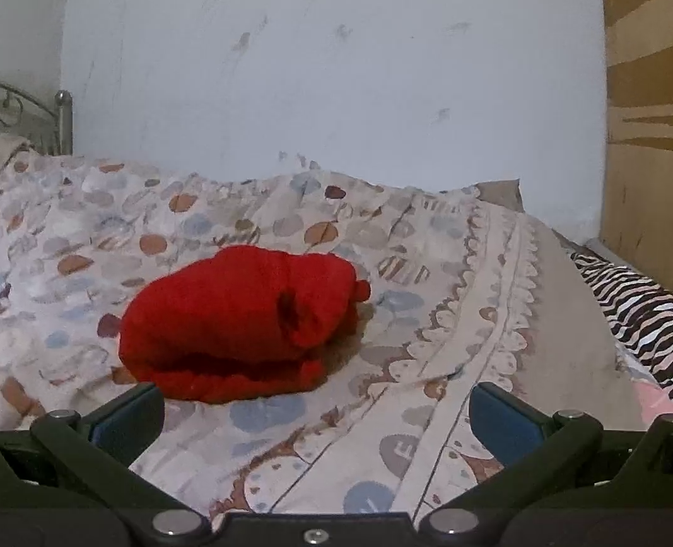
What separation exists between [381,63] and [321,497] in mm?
1628

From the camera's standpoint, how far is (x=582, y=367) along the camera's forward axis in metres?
0.432

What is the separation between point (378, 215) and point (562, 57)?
1151mm

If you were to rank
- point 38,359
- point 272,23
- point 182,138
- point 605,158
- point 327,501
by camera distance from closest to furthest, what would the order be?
1. point 327,501
2. point 38,359
3. point 605,158
4. point 272,23
5. point 182,138

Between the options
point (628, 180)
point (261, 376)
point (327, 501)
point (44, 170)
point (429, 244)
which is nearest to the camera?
point (327, 501)

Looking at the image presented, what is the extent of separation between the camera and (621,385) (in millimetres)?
384

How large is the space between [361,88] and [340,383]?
146.0cm

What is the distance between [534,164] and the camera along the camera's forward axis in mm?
1575

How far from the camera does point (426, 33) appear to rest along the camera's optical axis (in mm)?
1540

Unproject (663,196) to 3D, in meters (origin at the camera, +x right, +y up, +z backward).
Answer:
(0.880, 0.204, -1.030)

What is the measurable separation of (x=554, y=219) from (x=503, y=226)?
89.9cm

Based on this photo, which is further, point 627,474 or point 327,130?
point 327,130

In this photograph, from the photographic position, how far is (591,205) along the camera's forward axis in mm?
1559

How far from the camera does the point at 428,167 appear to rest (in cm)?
167.0

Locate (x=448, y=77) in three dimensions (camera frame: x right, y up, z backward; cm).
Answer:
(40.7, 70.5, -156.7)

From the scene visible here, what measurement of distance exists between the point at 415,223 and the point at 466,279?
0.216m

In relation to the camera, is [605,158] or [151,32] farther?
[151,32]

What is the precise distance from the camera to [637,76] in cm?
113.8

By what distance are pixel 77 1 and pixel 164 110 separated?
0.835 meters

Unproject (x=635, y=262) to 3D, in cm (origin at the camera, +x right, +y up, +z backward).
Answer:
(90.6, 3.4, -122.1)

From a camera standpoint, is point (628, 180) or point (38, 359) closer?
point (38, 359)

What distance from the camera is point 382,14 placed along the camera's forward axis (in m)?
1.554

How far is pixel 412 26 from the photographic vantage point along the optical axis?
5.065 ft
